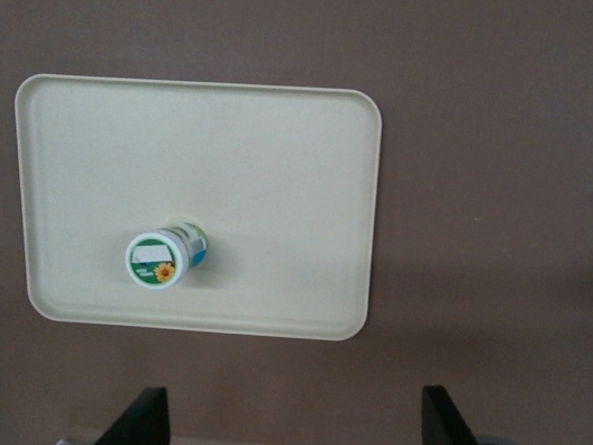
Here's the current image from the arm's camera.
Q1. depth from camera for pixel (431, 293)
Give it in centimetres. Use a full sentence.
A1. The distance from the camera to pixel (431, 293) is 47.1 centimetres.

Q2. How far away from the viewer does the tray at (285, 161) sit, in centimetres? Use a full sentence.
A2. The tray at (285, 161) is at a depth of 46.5 centimetres.

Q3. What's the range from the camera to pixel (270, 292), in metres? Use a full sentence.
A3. The distance from the camera to pixel (270, 292) is 0.486 metres.

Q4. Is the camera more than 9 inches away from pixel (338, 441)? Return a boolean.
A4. true

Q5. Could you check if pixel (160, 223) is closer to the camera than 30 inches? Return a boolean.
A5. true

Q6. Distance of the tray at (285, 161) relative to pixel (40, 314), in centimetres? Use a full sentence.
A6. The direct distance between pixel (40, 314) and the tray at (285, 161) works out to 33.8 centimetres.

